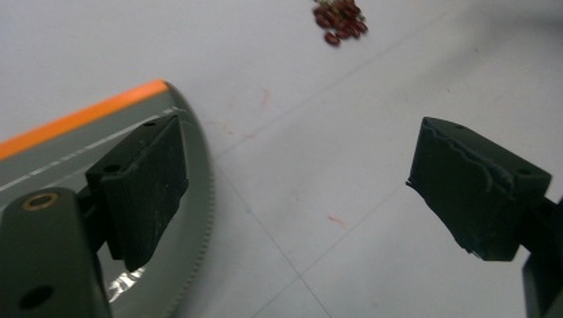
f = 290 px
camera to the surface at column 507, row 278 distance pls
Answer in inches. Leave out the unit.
7.2

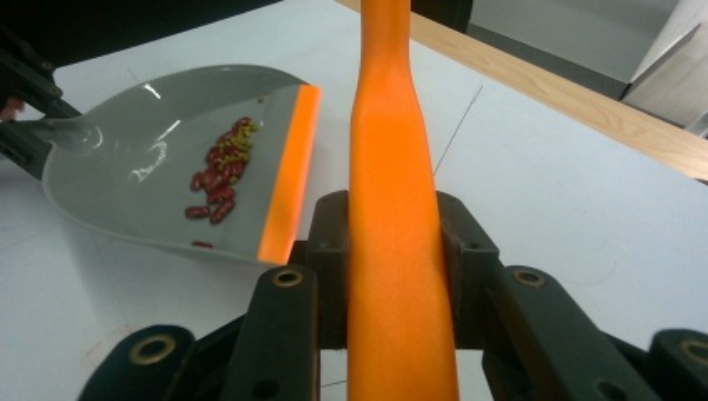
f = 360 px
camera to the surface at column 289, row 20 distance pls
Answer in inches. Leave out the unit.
19.0

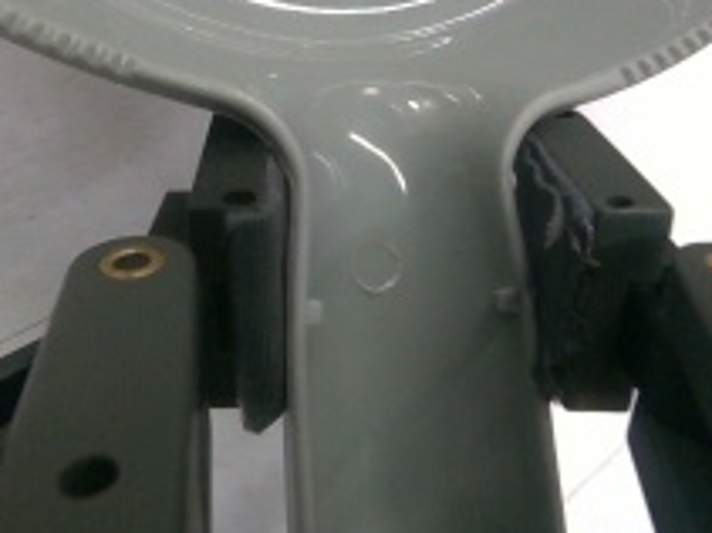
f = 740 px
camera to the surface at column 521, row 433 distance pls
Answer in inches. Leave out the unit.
3.5

